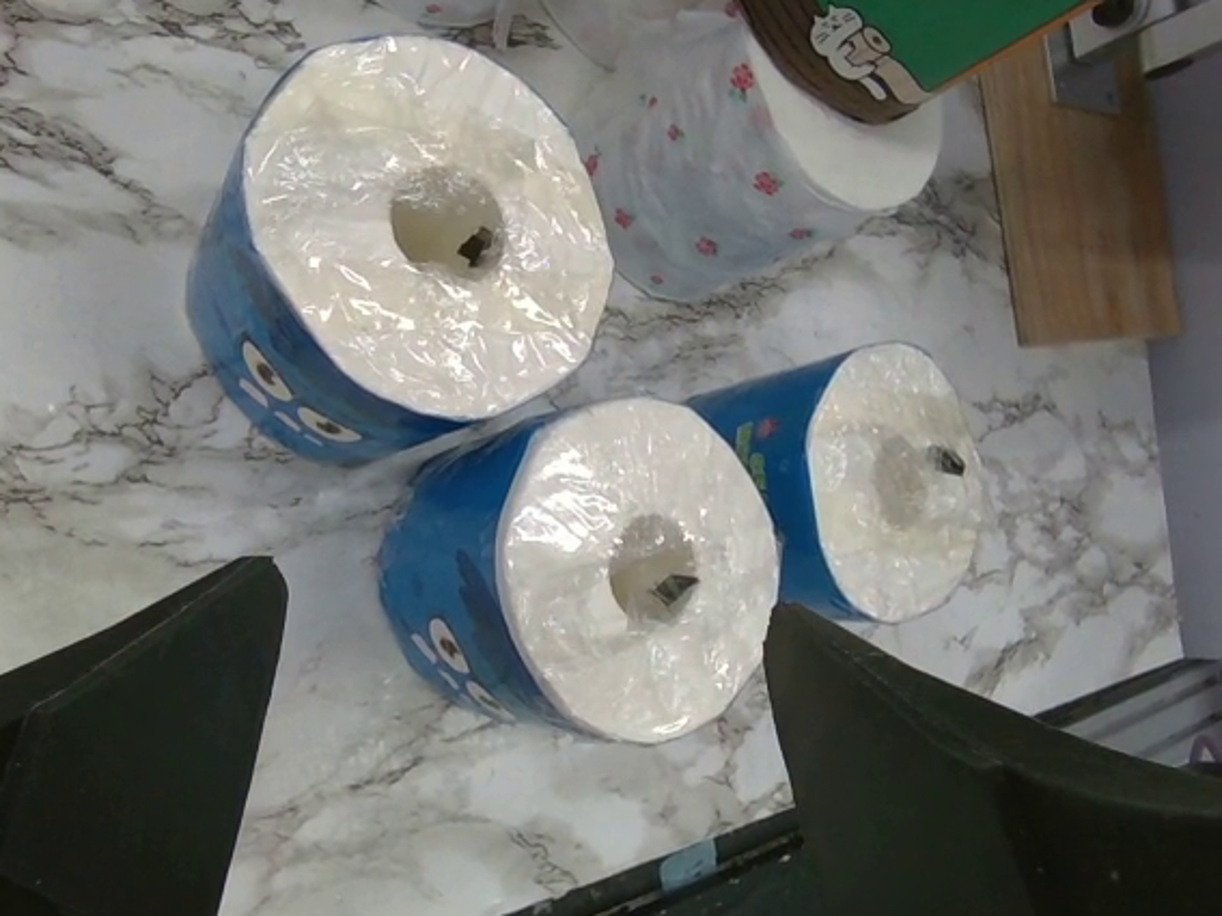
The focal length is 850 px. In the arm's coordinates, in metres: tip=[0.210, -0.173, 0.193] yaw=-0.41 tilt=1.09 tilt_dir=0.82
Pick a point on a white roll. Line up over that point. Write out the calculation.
White roll: pixel (895, 466)
Where the gripper would land: (260, 622)
Offset right in the picture ≈ 0.214 m
Offset up in the picture ≈ 0.060 m
Picture right, in the arm's axes = (cos(yaw), sin(yaw)) = (cos(-0.41), sin(-0.41)) = (0.917, -0.399)
Picture up, in the arm's axes = (-sin(yaw), cos(yaw)) = (0.399, 0.917)
Move = offset right · picture right + offset up · picture up = 0.214 · (0.917, -0.399) + 0.060 · (0.399, 0.917) = (0.220, -0.030) m
Goal = tip + move = (0.210, -0.173) + (0.220, -0.030) = (0.430, -0.203) m
Distance to move = √(0.220² + (-0.030)²) = 0.222 m
Lined up before moving (within 0.02 m)? 0.222 ≥ 0.02, so no
